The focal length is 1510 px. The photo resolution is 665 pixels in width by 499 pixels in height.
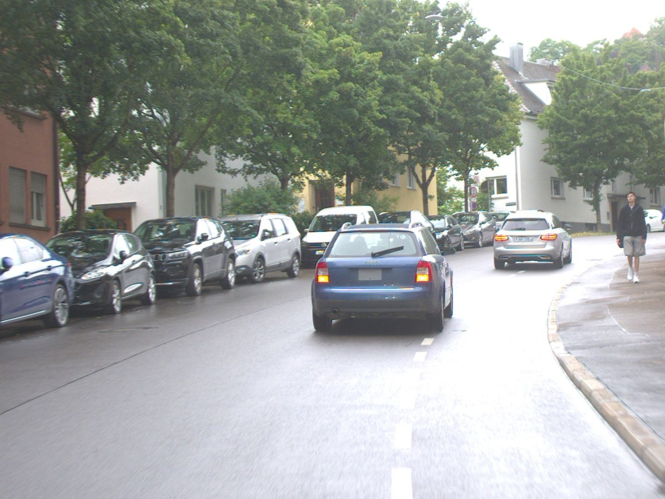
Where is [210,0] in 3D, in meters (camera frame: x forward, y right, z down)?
(31.52, -2.55, -5.18)

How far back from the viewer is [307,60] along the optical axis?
125 ft

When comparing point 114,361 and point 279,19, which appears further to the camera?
point 279,19

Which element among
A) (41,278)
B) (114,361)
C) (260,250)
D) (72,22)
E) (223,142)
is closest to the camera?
(114,361)

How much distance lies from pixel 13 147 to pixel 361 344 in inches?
813

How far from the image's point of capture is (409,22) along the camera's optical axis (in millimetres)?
53913

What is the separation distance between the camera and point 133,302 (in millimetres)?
25926

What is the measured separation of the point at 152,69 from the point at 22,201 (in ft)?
19.3

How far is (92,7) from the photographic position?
24.1 metres

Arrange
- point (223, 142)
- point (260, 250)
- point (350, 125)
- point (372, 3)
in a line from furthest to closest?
point (372, 3)
point (350, 125)
point (223, 142)
point (260, 250)

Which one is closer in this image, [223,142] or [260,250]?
[260,250]

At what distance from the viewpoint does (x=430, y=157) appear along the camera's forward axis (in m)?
67.0

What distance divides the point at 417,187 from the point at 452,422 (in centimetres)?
5845

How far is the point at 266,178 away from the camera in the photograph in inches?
2165

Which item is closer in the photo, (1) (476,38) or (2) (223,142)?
(2) (223,142)

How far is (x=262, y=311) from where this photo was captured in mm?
24228

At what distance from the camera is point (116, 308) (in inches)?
1005

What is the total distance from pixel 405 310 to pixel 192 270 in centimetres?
1211

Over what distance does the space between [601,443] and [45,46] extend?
2166 cm

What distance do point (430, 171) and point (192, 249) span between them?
137ft

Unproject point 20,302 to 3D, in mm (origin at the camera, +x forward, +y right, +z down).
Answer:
(20896, -4320, 730)

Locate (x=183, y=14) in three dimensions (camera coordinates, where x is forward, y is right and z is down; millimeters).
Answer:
(31015, -3083, -4804)

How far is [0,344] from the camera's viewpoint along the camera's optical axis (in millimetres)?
19898
